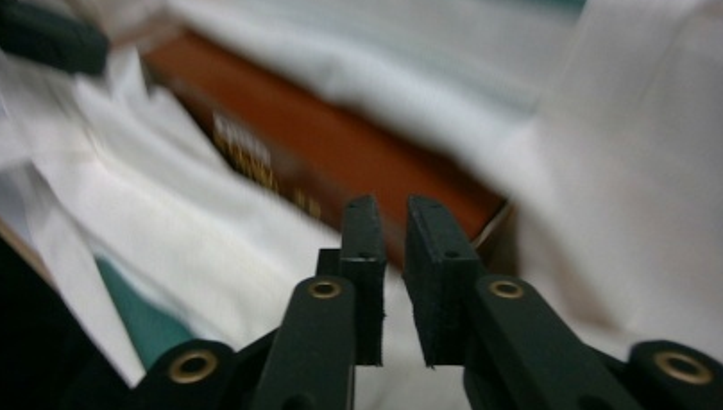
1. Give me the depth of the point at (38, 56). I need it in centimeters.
18.0
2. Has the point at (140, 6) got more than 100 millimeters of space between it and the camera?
yes
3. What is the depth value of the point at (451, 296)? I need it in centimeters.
7.6
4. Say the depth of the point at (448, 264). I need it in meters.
0.075
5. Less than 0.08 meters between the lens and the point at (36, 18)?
no
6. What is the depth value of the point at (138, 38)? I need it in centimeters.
22.7
